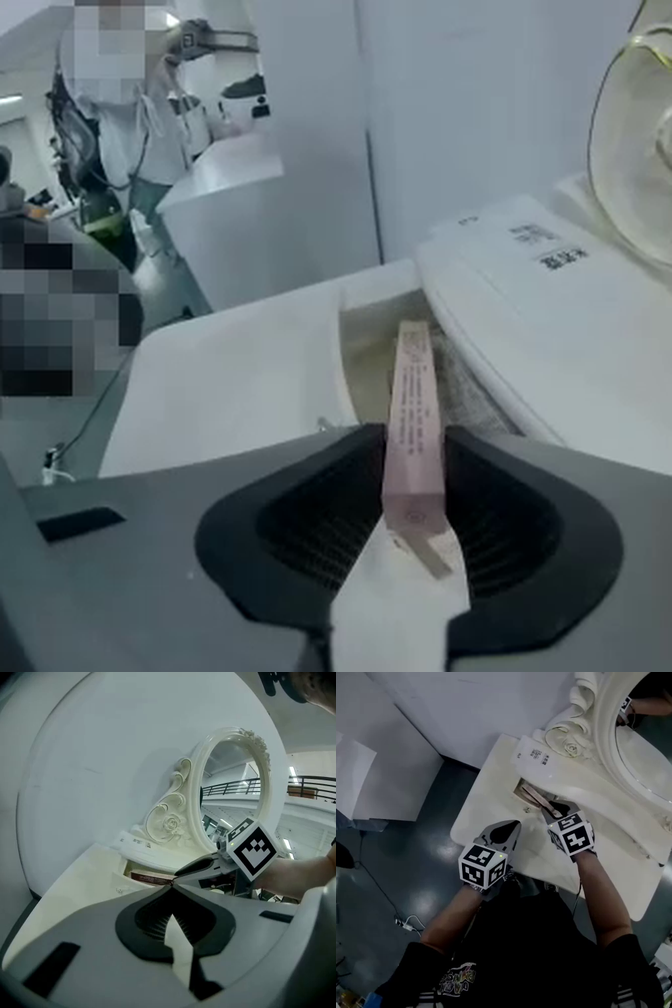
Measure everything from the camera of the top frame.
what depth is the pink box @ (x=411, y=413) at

119 millimeters, roughly.

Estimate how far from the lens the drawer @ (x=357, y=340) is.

The camera is 211 millimeters from the drawer @ (x=357, y=340).

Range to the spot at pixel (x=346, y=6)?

471 millimeters or so.

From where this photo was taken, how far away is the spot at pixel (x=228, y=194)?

It's about 778 millimeters away.

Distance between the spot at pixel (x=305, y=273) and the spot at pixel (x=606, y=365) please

I'd say 927 millimeters.

